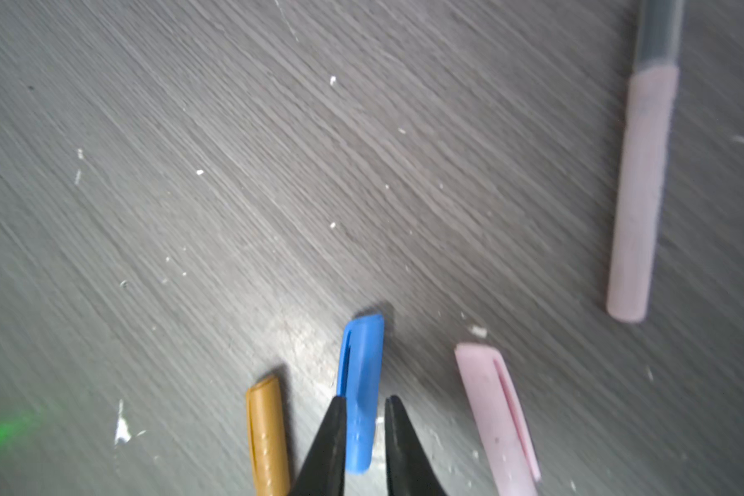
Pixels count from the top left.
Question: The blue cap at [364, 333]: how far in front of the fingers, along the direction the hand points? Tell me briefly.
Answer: Approximately 0.9in.

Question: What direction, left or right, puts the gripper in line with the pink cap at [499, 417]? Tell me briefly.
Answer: Should be right.

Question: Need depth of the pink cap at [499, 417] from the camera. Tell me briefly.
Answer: 4.0in or so.

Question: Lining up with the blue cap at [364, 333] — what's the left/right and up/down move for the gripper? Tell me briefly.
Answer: Move the gripper 0.0in to the right and 0.4in up.

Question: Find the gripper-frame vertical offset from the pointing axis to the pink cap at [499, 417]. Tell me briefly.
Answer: Approximately 0.4in down.

